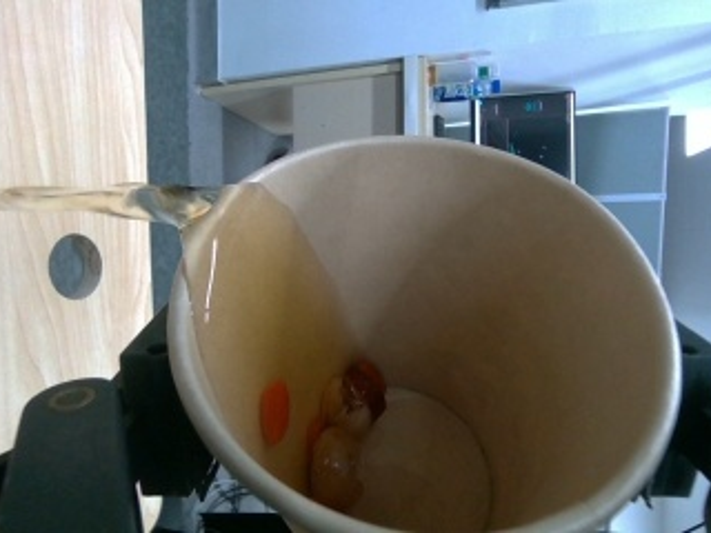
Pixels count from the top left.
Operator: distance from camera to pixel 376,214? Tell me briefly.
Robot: The depth of pixel 376,214 is 10.8 cm.
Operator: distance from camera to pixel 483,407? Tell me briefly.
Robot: The depth of pixel 483,407 is 12.9 cm.
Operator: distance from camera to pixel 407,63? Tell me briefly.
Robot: The depth of pixel 407,63 is 137.3 cm.
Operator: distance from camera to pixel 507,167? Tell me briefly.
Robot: The depth of pixel 507,167 is 9.4 cm.
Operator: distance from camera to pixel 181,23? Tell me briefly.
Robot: The depth of pixel 181,23 is 145.2 cm.
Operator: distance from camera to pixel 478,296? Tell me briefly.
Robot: The depth of pixel 478,296 is 11.6 cm.
